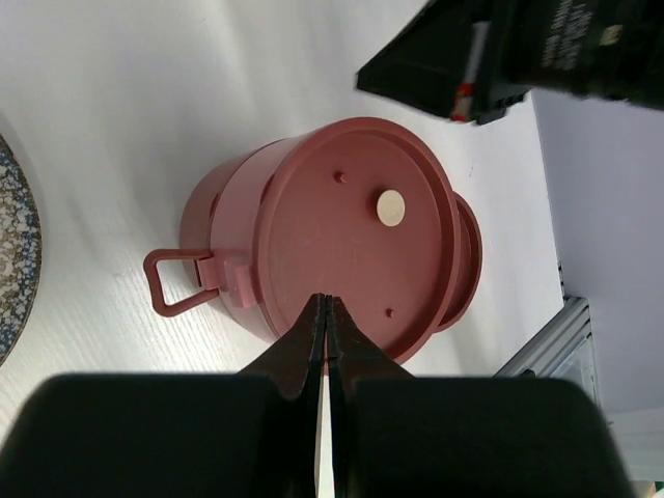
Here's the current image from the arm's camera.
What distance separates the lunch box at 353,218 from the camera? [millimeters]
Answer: 226 mm.
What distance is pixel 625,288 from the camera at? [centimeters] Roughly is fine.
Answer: 69 cm.
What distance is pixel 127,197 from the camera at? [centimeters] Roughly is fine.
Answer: 30 cm.
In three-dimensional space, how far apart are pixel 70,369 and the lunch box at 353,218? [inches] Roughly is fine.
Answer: 9 in.
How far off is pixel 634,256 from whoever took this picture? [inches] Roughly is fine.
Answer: 26 in.
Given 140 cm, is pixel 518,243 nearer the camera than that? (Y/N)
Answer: Y.
